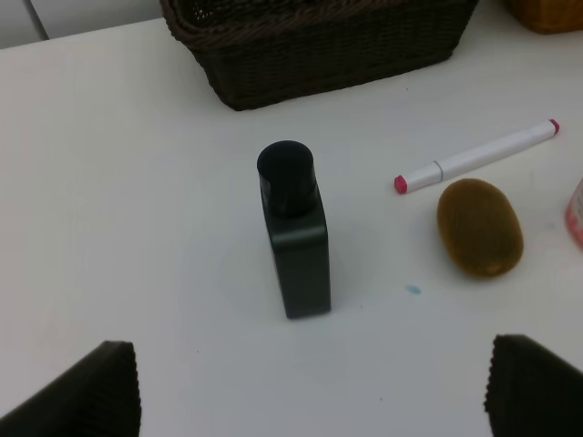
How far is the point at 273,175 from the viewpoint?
306 mm

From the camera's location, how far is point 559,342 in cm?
38.1

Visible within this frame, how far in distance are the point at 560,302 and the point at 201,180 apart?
0.303 meters

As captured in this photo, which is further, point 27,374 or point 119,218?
point 119,218

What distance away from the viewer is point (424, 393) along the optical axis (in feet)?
1.207

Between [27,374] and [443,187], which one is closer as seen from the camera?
[27,374]

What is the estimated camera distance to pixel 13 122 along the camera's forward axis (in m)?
0.549

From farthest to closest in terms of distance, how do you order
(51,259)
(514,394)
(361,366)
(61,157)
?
1. (61,157)
2. (51,259)
3. (361,366)
4. (514,394)

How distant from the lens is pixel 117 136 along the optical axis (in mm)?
529

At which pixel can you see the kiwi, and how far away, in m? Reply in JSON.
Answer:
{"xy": [478, 226], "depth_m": 0.396}

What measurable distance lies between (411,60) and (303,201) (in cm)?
28.2

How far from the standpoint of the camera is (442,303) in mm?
405

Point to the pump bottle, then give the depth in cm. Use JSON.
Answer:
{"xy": [293, 237], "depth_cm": 32.0}

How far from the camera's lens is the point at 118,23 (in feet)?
2.138

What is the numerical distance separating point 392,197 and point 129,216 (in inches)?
8.79

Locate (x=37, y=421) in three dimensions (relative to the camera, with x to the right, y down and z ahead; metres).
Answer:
(-0.040, 0.031, 0.087)

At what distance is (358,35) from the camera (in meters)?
0.483

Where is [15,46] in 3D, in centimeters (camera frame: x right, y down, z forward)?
(-32.7, -20.5, 65.1)

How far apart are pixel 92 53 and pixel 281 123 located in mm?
239
